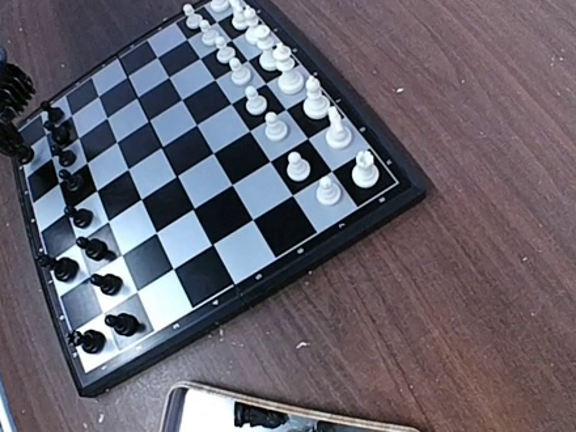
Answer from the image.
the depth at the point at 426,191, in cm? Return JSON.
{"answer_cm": 29.0}

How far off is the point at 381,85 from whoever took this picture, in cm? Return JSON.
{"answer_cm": 34.0}

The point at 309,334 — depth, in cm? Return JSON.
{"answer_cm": 28.2}

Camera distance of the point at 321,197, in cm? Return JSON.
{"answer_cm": 29.1}

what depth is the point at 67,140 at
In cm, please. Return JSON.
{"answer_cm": 36.0}

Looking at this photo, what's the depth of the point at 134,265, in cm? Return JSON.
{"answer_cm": 30.4}

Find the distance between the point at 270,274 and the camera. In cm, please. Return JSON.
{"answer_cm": 28.5}

